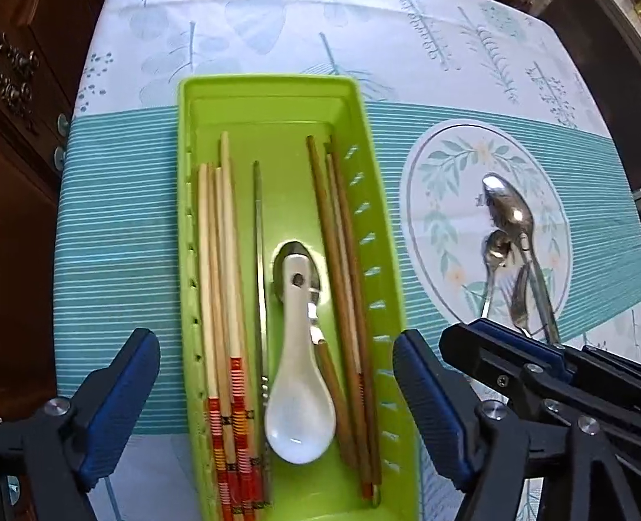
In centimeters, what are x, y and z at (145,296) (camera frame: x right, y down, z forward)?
(-10.7, 2.3, 20.5)

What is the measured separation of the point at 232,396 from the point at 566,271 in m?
0.315

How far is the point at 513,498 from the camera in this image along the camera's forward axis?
52 millimetres

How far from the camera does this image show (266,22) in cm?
27.9

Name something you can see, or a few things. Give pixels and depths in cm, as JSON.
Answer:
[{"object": "white ceramic spoon", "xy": [299, 407], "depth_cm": 19.8}, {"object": "green tray", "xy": [267, 86], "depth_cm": 21.4}]

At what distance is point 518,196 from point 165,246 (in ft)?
0.939

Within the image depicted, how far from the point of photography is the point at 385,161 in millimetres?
269

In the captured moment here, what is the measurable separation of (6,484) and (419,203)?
0.283 m

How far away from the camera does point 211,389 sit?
19.5cm

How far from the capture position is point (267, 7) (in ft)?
0.933

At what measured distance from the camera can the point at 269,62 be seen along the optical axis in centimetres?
26.7

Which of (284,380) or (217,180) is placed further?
(217,180)

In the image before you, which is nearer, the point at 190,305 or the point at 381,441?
the point at 190,305

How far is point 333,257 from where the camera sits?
0.765 feet

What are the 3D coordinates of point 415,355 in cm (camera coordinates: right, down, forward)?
(2.9, 2.9, 10.5)

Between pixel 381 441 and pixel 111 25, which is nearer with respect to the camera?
pixel 381 441

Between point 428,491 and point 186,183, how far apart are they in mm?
265

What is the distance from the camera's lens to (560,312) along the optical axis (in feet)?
0.929
